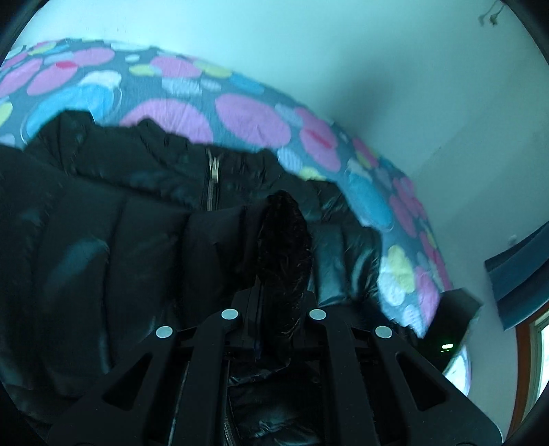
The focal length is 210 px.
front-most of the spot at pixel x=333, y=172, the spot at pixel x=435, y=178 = the spot at pixel x=333, y=172
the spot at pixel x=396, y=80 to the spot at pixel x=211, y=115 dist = 61 cm
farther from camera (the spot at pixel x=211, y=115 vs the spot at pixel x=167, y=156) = the spot at pixel x=211, y=115
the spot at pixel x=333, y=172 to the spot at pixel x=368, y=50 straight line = 42 cm
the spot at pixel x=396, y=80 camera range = 49 cm
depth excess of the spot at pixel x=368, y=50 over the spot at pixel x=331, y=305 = 21 cm
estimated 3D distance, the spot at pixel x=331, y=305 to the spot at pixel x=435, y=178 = 92 cm
